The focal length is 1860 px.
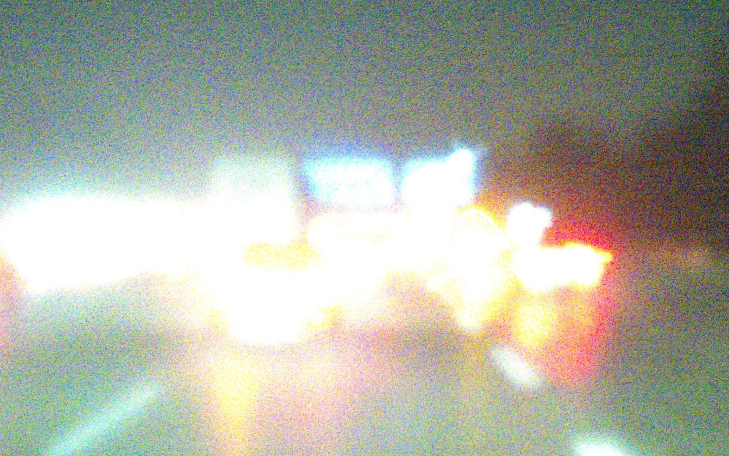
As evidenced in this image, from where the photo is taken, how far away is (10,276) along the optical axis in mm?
31531

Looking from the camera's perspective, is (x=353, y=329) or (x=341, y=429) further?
(x=353, y=329)

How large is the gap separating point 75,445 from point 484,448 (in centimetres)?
294

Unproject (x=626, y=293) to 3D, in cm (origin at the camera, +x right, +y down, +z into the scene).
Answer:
(594, 148, 4198)

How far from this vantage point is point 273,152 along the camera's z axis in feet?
187

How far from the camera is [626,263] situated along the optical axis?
42.2 m

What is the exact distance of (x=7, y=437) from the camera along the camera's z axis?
13783 millimetres

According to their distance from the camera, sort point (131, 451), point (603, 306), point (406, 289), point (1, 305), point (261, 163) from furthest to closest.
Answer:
point (261, 163), point (406, 289), point (603, 306), point (1, 305), point (131, 451)

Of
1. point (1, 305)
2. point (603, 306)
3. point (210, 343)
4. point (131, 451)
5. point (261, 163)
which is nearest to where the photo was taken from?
point (131, 451)

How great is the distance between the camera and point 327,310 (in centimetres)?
2200

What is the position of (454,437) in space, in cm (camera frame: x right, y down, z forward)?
(69, 159, 1413)

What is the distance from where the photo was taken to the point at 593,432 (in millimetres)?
14588

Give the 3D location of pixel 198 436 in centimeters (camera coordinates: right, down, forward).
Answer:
(-123, 154, 1385)

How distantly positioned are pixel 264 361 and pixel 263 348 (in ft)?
0.52

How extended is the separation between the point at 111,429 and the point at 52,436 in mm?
445

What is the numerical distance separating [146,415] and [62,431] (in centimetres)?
156

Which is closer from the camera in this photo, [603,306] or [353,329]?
[353,329]

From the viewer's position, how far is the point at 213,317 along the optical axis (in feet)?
71.9

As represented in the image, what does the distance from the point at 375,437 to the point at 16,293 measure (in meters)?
18.6

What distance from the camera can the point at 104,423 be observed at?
1470 centimetres

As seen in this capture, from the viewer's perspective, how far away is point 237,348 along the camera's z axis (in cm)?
2199

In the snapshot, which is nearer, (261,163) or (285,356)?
(285,356)

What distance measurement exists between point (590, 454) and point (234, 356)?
9.35 metres
